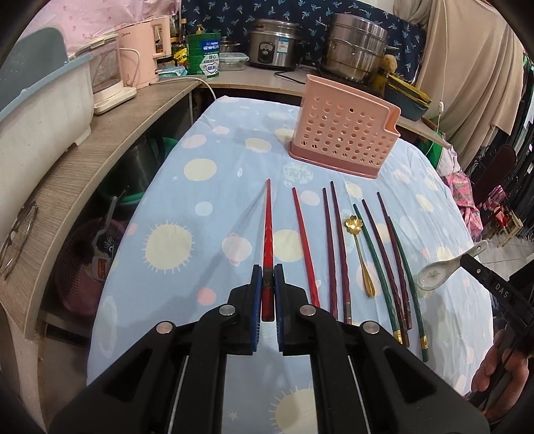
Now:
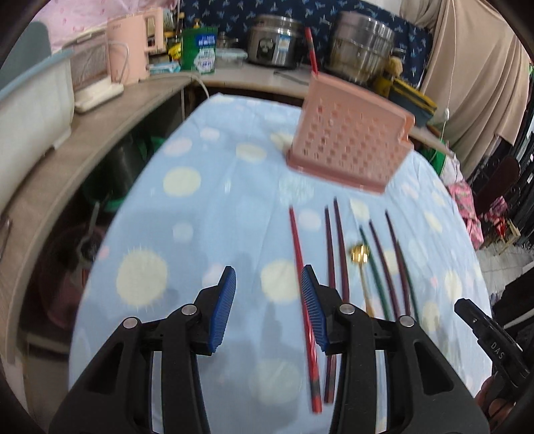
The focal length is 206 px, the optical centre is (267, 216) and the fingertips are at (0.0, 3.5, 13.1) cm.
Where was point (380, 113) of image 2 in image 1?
[367, 106]
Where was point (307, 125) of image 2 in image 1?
[305, 119]
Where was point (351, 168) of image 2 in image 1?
[345, 156]
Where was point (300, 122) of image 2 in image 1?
[298, 117]
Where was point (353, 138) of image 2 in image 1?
[345, 130]
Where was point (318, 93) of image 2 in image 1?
[313, 91]
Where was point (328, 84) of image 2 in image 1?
[321, 82]
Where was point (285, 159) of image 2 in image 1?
[287, 149]
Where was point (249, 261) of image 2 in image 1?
[259, 229]
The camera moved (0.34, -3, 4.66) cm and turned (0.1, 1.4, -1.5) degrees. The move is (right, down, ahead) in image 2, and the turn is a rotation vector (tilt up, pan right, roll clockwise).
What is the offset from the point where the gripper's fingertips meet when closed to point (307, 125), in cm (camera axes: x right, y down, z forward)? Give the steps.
In image 1: (305, 119)
Lens distortion: small
Corrected for the turn = (305, 119) rotated by (-0.1, -1.4, 1.5) degrees = (302, 121)
Shift in x = 302 - 307 = -5 px, too small to triangulate
Estimated depth ≈ 25.5 cm
Right of the camera ≈ 5.4 cm
Down from the camera ≈ -12.4 cm
From the fingertips = (right, down, depth) - fingertips = (5.4, -12.4, 25.5) - (0.0, 3.5, 13.1) = (5.4, -15.9, 12.4) cm
Would closing now pinch that exact spot? no
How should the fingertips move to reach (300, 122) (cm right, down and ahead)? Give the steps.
In image 1: (298, 117)
Lens distortion: small
Corrected for the turn = (298, 117) rotated by (-0.1, -1.4, 1.5) degrees = (295, 119)
Shift in x = 295 - 300 = -5 px, too small to triangulate
Estimated depth ≈ 26.8 cm
Right of the camera ≈ 4.6 cm
Down from the camera ≈ -13.4 cm
From the fingertips = (right, down, depth) - fingertips = (4.6, -13.4, 26.8) - (0.0, 3.5, 13.1) = (4.6, -16.9, 13.7) cm
Would closing now pinch that exact spot? no
